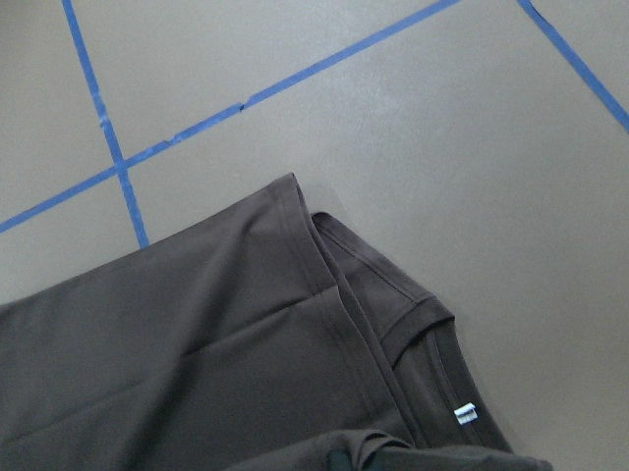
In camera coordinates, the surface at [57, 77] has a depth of 47.7 centimetres.
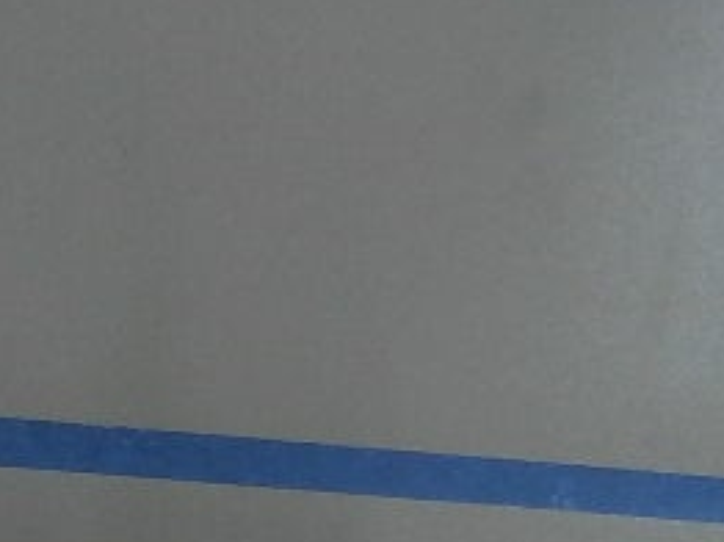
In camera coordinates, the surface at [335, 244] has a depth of 28.3 centimetres.
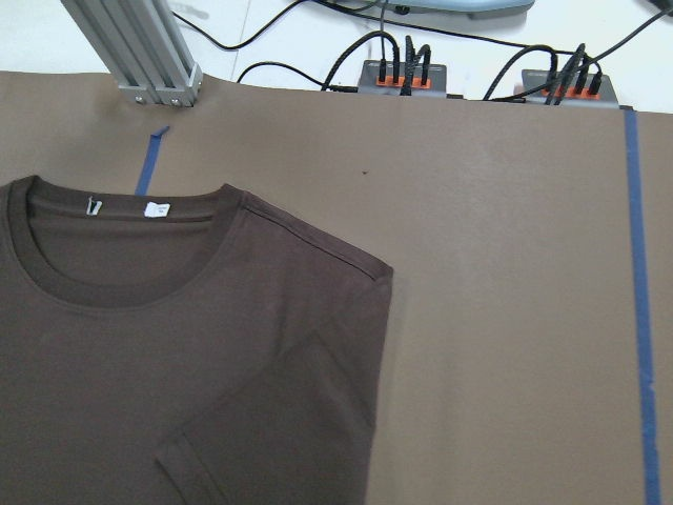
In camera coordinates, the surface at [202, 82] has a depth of 43.5 centimetres.
